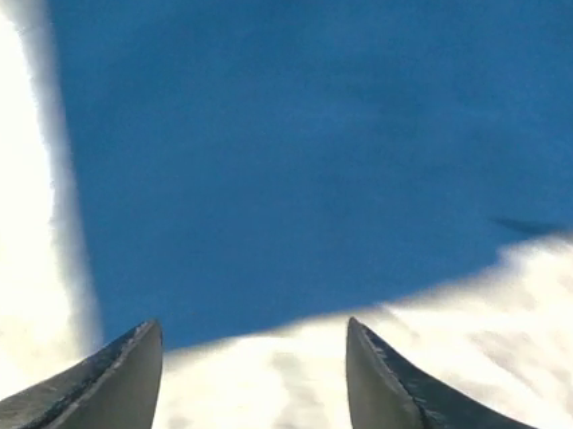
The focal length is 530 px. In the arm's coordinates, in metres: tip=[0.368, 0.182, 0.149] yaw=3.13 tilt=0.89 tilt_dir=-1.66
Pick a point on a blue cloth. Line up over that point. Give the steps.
Blue cloth: pixel (314, 132)
Where the gripper would land: (238, 306)
Offset right in the image ≈ 0.040 m
Offset up in the image ≈ 0.093 m
Image right, in the arm's axes = (cos(yaw), sin(yaw)) = (cos(3.13), sin(3.13)) = (-1.000, 0.012)
Image up, in the arm's axes = (-sin(yaw), cos(yaw)) = (-0.012, -1.000)
Move = offset right * image right + offset up * image up = 0.040 * (-1.000, 0.012) + 0.093 * (-0.012, -1.000) = (-0.041, -0.093) m
Target = tip + move = (0.368, 0.182) + (-0.041, -0.093) = (0.327, 0.089) m
Distance to move = sqrt((-0.041)^2 + (-0.093)^2) = 0.102 m
Lined up before moving (within 0.02 m)? 0.102 >= 0.02, so no
